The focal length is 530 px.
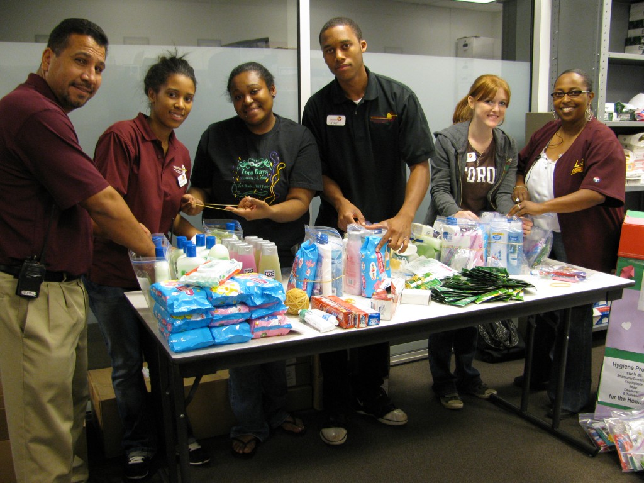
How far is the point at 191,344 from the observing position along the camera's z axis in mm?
1527

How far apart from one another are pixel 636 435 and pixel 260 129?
2156 mm

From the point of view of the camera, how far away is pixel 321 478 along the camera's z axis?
2.29 meters

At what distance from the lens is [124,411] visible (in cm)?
221

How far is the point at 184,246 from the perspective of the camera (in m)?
1.78

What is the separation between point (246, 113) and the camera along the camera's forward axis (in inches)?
91.6

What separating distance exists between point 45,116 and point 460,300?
1536 millimetres

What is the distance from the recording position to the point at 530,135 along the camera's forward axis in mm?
3678

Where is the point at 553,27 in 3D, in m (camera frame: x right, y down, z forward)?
(1.62, -1.49, 3.71)

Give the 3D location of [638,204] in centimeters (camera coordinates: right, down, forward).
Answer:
(244, -28, 409)

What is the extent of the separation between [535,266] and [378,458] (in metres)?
1.14

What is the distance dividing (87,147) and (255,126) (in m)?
0.94

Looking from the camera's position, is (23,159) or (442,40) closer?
(23,159)

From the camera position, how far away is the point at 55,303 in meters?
1.79

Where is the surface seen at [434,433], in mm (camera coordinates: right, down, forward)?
(563, 958, 2645)

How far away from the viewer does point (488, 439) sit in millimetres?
2596

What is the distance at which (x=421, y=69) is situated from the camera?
11.3ft

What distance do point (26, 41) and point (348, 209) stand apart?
1.70 metres

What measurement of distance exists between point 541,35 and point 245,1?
6.92 feet

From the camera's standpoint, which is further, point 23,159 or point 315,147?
point 315,147

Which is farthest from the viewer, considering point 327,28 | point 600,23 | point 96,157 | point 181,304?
point 600,23

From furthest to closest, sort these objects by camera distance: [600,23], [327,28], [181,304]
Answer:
[600,23] → [327,28] → [181,304]

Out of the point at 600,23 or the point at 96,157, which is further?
the point at 600,23
